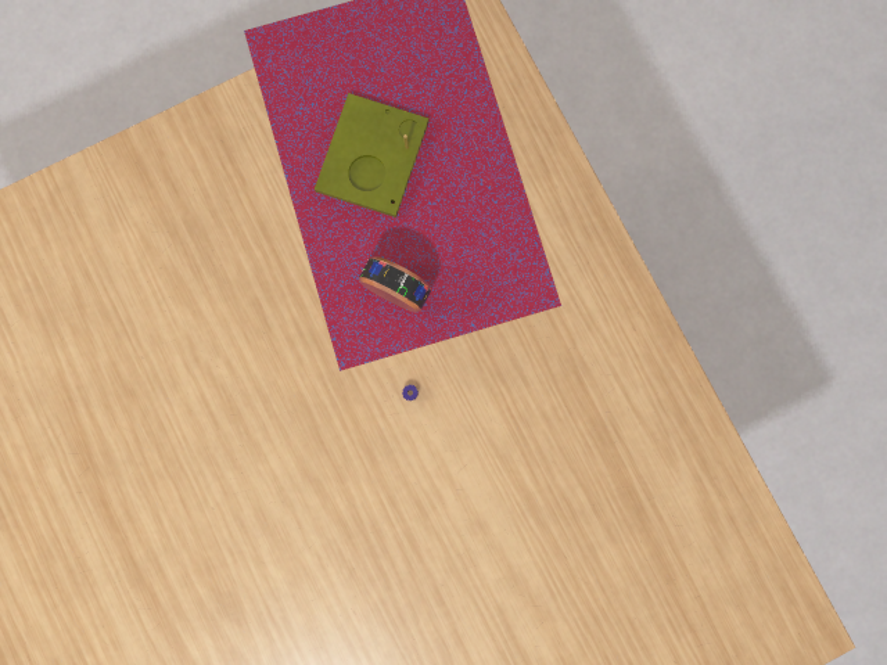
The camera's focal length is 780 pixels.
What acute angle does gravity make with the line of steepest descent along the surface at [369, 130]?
90 degrees
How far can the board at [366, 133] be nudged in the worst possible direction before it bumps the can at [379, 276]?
6.7 centimetres
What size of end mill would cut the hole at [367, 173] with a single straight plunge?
4.8 centimetres
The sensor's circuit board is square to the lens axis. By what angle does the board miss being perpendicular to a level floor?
84 degrees
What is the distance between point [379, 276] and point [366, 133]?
21.2 centimetres
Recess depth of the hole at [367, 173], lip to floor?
0.7 centimetres
